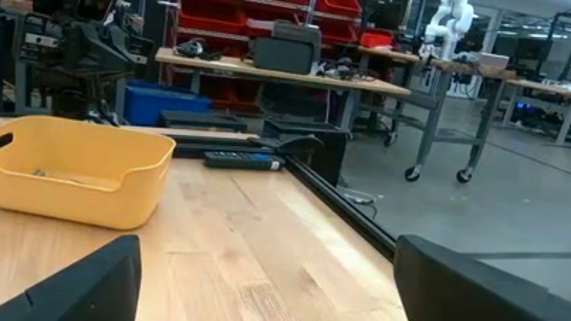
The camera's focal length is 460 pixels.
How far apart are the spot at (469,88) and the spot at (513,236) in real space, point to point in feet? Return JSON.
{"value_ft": 8.7}
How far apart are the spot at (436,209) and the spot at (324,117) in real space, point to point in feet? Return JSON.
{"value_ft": 3.3}
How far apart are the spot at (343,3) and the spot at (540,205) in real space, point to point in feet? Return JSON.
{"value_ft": 7.4}
